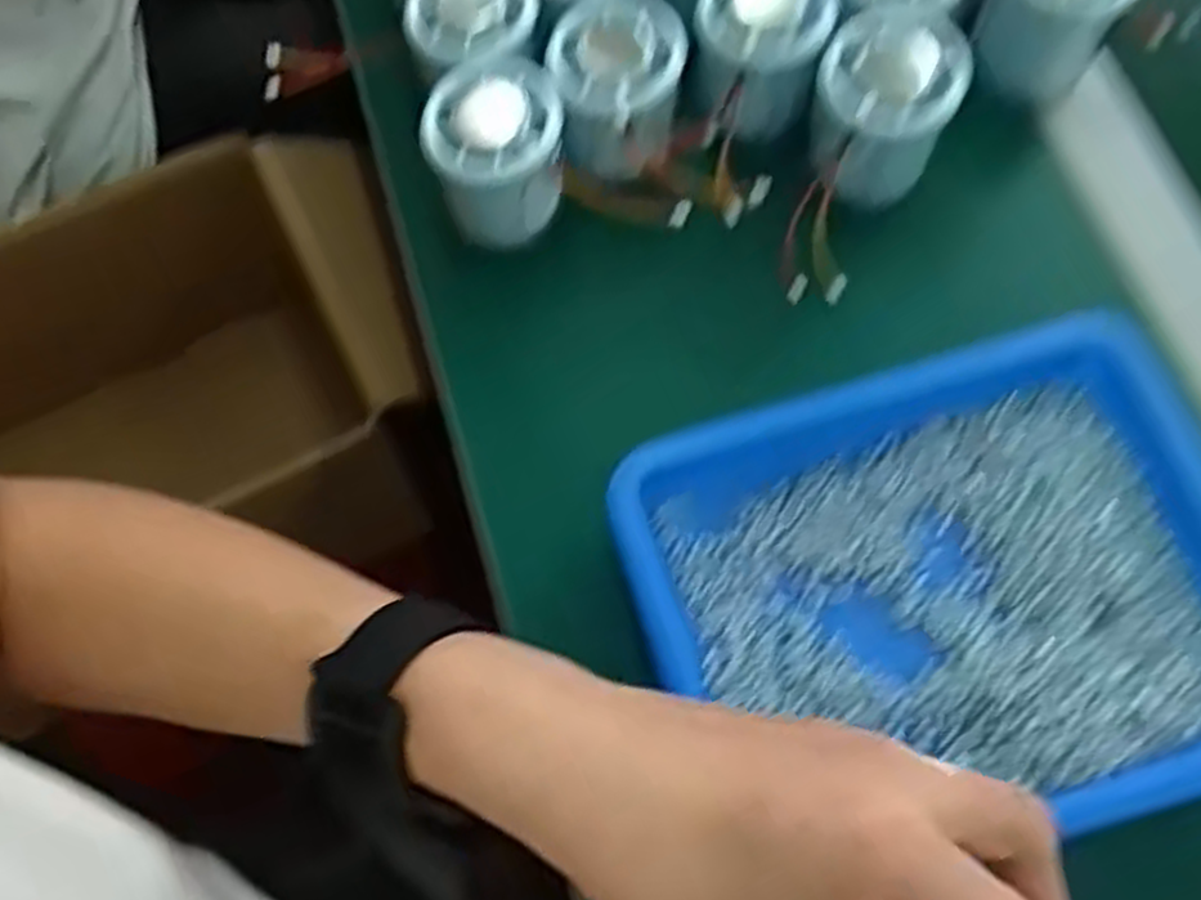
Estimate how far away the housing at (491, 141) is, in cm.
43.7
